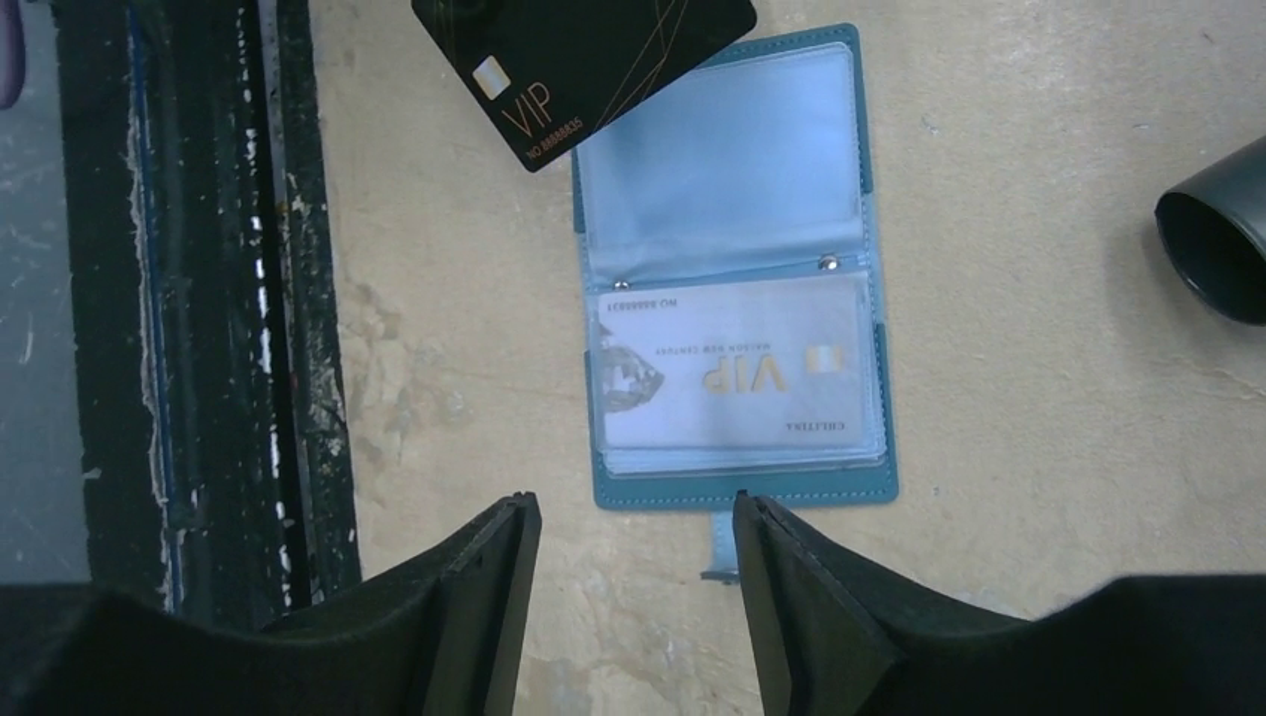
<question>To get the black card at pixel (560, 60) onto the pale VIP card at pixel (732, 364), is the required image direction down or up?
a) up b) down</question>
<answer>b</answer>
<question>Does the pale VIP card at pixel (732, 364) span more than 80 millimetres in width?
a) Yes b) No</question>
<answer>b</answer>
